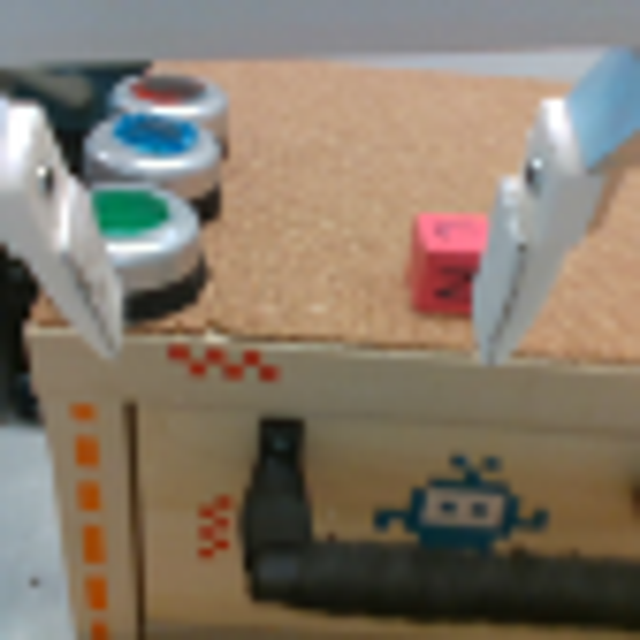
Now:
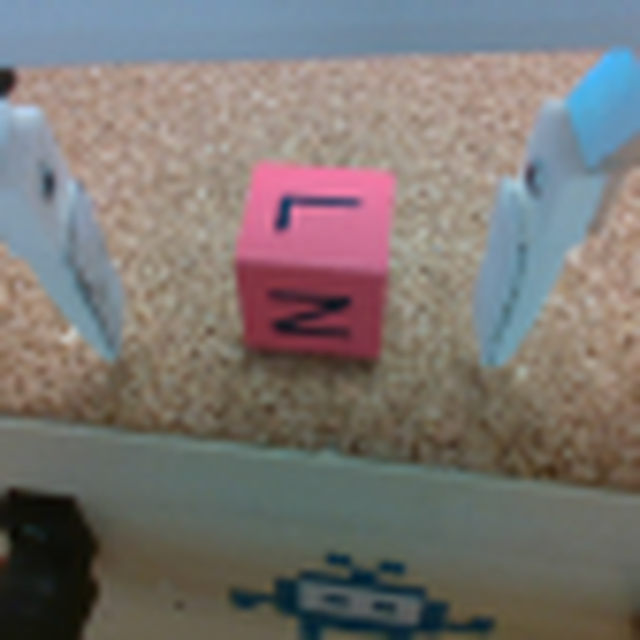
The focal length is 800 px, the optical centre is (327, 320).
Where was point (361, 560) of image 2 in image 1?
[471, 458]
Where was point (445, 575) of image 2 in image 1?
[523, 464]
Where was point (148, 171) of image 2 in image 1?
[319, 240]
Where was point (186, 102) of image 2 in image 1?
[325, 209]
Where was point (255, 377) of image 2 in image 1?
[424, 326]
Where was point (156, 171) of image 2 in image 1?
[323, 240]
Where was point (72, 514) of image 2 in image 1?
[301, 432]
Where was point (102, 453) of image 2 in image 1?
[343, 371]
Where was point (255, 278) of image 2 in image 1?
[432, 263]
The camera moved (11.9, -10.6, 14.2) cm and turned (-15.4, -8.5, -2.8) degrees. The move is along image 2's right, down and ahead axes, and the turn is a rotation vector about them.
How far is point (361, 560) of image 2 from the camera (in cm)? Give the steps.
Match in image 1: (471, 458)
Lens distortion: small
Without the rotation = (471, 458) rotated by (15.4, 8.5, 2.8) degrees = (594, 252)
Disparity in y = 252 − 560 = -308 px
Pixels from centre = 252 − 320 = -68 px
Depth = (focal length × move down − pixels from centre × move ahead) / disparity = (800 × (-10.6) − (-68) × 14.2) / (-308) = (-8480 − (-965.6)) / (-308) = -7514.4 / (-308) = 24.4 cm
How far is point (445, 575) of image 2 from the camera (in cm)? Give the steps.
Match in image 1: (523, 464)
Lens distortion: small
Without the rotation = (523, 464) rotated by (15.4, 8.5, 2.8) degrees = (649, 261)
Disparity in y = 261 − 575 = -314 px
Pixels from centre = 261 − 320 = -59 px
Depth = (focal length × move down − pixels from centre × move ahead) / disparity = (800 × (-10.6) − (-59) × 14.2) / (-314) = (-8480 − (-837.8)) / (-314) = -7642.2 / (-314) = 24.3 cm
